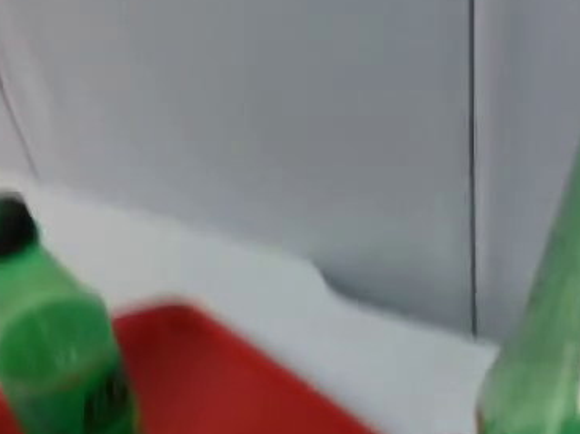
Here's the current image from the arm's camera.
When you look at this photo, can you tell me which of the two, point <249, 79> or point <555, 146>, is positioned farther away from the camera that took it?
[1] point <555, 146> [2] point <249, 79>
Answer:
2
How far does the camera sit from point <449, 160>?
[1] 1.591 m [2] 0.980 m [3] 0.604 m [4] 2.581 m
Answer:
3
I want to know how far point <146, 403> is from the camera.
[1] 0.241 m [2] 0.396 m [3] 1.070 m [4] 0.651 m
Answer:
4
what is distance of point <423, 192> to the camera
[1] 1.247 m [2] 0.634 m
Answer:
2
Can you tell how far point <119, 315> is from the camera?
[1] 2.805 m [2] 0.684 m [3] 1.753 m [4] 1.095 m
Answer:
2
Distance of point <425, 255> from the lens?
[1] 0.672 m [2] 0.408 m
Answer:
1
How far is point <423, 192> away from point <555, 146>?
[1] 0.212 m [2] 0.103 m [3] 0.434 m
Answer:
2
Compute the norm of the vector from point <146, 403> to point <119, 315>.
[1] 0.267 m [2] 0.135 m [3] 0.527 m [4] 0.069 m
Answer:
4
